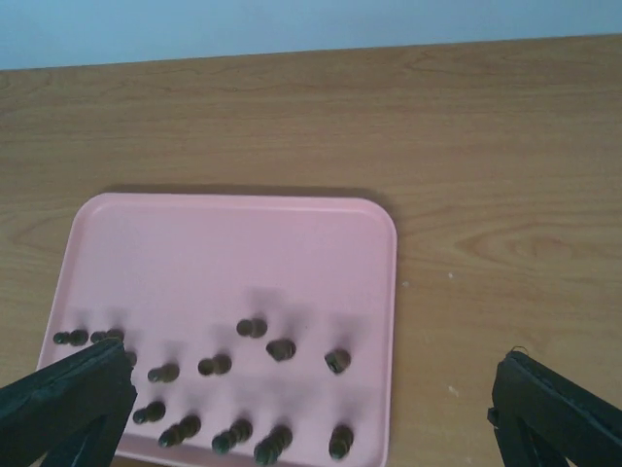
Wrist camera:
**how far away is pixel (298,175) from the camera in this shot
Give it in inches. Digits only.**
13.5

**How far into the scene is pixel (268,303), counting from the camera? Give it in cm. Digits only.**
31.9

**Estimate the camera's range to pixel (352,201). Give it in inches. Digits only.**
12.6

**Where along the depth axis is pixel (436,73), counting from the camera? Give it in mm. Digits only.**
343

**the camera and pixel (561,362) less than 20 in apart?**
yep

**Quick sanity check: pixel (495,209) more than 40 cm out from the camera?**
nope

